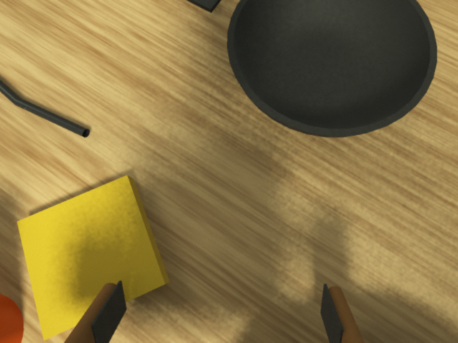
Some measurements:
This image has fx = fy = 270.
Sideways distance, fingertips to the tile at (89, 252)?
left: 5.9 cm
With a tolerance of 4 cm, is the gripper pointed at the bowl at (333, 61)?
no
Fingertips to the spot at (9, 101): how far?
15.1 cm
Give the lateral move that would center the gripper on the spot at (358, 246).
right: 6.0 cm
In the eye-in-hand camera, how far vertically is the tile at (89, 252) from the gripper's approach line?
up: 1.1 cm
Distance, please: fingertips to the spot at (343, 78).
12.0 cm
how far till the fingertips are even with the bowl
7.0 cm
